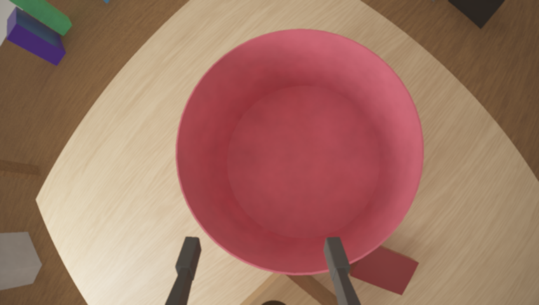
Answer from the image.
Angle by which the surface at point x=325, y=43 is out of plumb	3°
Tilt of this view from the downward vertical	13°
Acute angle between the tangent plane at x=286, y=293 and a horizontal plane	0°
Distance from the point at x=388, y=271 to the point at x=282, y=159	0.209 meters
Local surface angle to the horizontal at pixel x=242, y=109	85°
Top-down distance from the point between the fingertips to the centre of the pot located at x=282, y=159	0.074 meters
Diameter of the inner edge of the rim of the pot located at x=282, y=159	0.234 meters
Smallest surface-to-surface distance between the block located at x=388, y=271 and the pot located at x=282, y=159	0.026 meters
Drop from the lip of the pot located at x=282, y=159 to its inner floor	0.128 meters
